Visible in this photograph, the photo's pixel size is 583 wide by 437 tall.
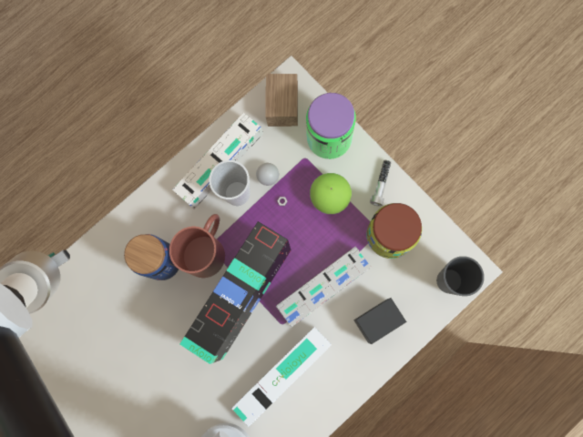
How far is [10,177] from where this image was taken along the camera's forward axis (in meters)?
2.126

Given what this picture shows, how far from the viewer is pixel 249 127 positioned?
1137 millimetres

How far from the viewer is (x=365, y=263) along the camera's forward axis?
1.089 metres

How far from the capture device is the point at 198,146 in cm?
117.8

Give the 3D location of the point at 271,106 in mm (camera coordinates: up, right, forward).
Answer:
(205, -36, 1128)

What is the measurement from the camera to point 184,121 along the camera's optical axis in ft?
7.011

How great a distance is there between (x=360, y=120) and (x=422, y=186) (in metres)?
0.310

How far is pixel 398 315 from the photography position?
3.413 feet

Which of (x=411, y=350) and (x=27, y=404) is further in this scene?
(x=411, y=350)

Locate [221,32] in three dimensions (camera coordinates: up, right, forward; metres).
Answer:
(0.666, -0.249, 2.189)

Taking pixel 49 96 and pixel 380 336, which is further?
pixel 49 96

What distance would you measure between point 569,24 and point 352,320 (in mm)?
1602

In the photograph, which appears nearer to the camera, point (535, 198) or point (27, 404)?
point (27, 404)

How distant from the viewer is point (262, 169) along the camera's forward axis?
1122 millimetres

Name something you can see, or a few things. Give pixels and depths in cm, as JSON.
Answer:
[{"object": "block", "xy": [281, 99], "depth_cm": 112.9}]

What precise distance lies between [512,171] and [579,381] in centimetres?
114.5

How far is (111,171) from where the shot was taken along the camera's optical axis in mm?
2115

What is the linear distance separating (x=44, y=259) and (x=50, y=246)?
4.238 feet
